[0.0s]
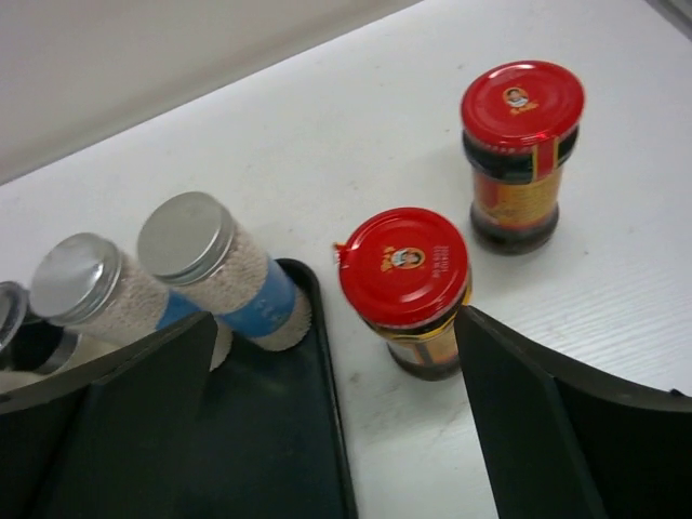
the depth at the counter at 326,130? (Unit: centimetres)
46.7 centimetres
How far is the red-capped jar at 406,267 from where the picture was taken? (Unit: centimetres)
20.8 centimetres
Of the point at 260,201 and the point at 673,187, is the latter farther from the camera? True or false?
false
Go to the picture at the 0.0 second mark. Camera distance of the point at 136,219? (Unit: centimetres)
49.1 centimetres
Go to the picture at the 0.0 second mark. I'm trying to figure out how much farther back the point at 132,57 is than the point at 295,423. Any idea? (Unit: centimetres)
21.1 centimetres
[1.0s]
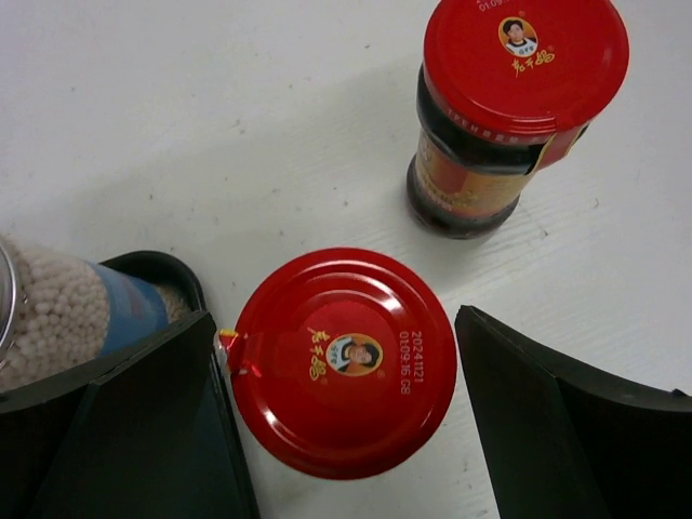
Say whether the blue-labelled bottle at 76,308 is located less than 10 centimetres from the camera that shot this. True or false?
false
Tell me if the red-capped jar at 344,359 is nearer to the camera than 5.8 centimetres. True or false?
false
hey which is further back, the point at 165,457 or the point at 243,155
the point at 243,155
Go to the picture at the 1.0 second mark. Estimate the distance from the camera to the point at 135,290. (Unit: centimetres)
20.4 centimetres
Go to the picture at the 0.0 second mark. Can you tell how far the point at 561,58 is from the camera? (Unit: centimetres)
41.8 centimetres
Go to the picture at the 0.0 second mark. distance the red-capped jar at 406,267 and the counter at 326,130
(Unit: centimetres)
30.3 centimetres
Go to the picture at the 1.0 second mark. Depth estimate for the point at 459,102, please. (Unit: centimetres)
13.7 centimetres
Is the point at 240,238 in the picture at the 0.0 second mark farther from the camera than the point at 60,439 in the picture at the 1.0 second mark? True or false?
true
